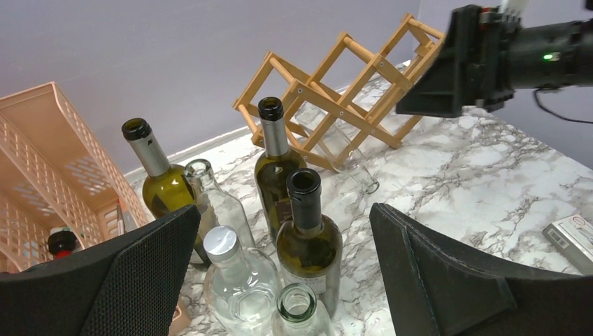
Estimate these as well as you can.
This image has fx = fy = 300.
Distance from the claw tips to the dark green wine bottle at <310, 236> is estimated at 15.8cm.
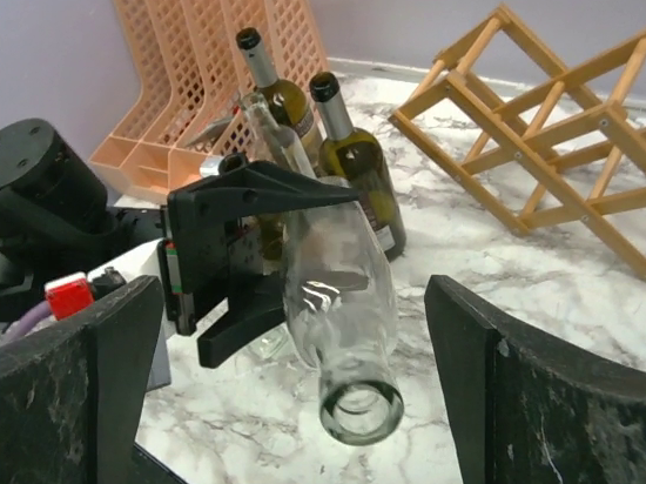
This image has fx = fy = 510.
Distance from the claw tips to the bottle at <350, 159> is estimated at 40.9cm.
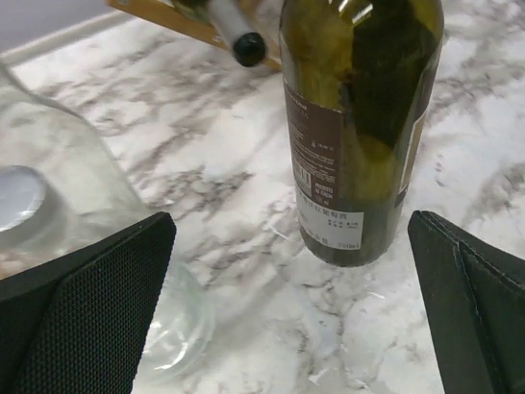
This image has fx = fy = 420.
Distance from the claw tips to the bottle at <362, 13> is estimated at 8.4cm.
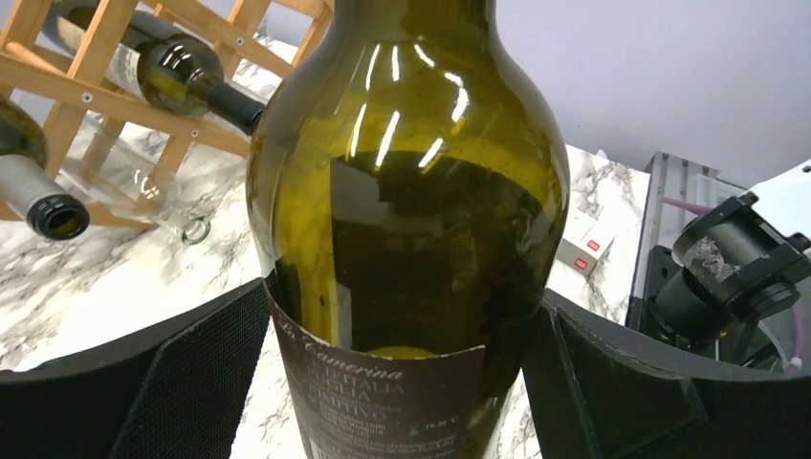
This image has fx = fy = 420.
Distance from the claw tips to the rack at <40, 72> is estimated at 32.6cm.
